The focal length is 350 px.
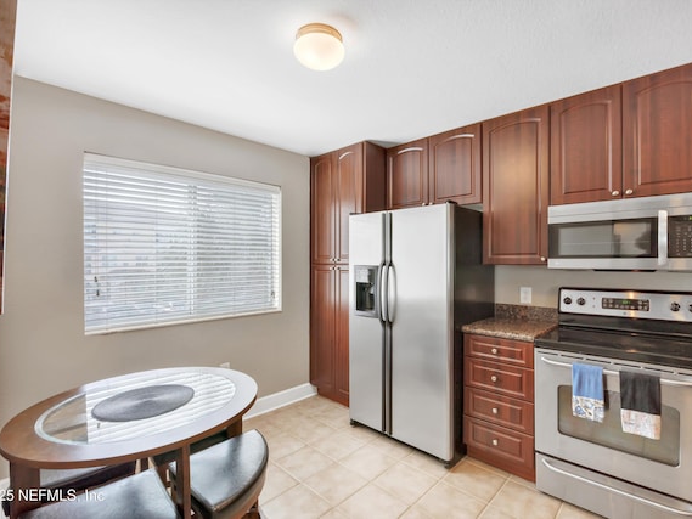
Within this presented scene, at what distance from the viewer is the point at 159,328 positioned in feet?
8.61

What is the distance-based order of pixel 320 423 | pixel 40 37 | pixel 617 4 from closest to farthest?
pixel 617 4 < pixel 40 37 < pixel 320 423

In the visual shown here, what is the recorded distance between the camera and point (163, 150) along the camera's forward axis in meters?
2.65

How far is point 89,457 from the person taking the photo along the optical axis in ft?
3.68

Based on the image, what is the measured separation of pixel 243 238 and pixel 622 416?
115 inches

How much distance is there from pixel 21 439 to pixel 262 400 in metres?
2.09

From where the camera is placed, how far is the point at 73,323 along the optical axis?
2.26 metres

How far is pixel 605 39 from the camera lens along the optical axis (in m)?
1.62

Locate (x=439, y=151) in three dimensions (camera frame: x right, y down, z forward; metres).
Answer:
(0.79, -0.91, 2.88)

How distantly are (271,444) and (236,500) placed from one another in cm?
148

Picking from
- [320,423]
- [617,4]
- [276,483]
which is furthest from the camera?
[320,423]

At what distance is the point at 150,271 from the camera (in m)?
2.61

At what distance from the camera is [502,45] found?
66.5 inches

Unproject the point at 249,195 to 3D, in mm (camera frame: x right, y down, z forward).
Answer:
(-873, -591, 3198)

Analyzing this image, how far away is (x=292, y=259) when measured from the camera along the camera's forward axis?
3472mm

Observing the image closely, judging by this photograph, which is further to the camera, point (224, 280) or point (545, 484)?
point (224, 280)

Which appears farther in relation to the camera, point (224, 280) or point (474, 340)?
point (224, 280)

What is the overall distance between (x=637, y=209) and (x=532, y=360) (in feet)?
3.53

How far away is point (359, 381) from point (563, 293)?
1699 mm

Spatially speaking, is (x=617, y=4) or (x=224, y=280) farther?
(x=224, y=280)

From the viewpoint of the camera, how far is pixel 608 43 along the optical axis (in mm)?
1649

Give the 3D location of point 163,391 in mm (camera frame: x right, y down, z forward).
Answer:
(-845, 615, 1641)

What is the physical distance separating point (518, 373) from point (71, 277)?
289 cm
